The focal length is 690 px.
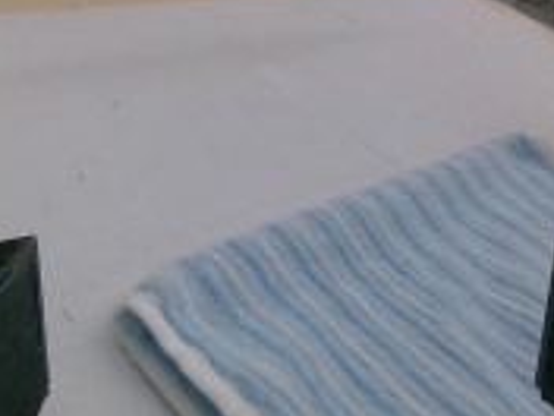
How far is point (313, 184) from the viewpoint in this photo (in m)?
0.305

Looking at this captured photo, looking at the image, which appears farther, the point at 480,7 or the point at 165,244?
the point at 480,7

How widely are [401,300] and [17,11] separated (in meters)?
0.246

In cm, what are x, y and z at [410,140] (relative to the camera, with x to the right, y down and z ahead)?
(6.9, -3.5, 36.8)

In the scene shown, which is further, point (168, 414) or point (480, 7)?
point (480, 7)

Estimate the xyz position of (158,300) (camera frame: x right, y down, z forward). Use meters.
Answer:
(-0.038, 0.030, 0.214)

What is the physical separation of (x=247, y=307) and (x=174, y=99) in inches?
5.38

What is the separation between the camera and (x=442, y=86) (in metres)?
0.439

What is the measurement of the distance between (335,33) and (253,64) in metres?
0.098

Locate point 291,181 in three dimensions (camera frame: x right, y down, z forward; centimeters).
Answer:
(0.6, -1.1, 30.1)

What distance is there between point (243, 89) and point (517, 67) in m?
0.250

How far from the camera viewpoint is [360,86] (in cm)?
40.2

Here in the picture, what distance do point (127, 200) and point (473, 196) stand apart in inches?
6.71

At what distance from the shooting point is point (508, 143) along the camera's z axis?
1.255 feet

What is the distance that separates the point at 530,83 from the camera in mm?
497

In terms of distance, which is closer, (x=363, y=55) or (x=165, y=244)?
(x=165, y=244)

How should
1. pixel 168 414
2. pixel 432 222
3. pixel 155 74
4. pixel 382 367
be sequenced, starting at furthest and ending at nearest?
1. pixel 155 74
2. pixel 432 222
3. pixel 382 367
4. pixel 168 414

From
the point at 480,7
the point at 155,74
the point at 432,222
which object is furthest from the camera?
the point at 480,7

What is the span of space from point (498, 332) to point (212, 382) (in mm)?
120

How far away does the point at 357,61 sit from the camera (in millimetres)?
433

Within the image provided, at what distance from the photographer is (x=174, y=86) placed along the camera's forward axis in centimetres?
33.7

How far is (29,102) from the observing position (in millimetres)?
288

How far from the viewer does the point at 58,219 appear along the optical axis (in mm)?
235
